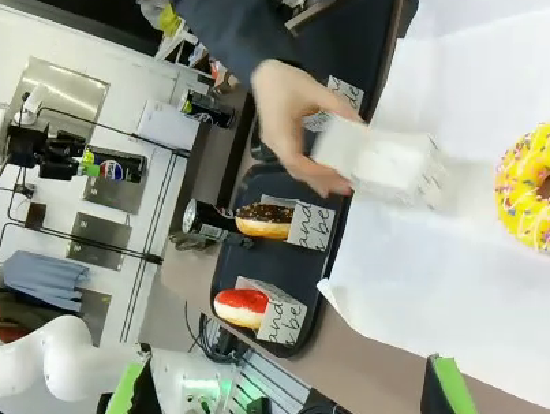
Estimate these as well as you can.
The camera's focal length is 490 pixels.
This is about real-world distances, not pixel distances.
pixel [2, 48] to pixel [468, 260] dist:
4.609 metres
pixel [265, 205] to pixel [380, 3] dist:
0.325 metres
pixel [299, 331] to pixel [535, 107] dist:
0.365 metres
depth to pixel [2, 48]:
3.859 metres
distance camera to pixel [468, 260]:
0.385 metres
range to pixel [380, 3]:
0.641 metres
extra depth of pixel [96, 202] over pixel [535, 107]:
3.917 metres
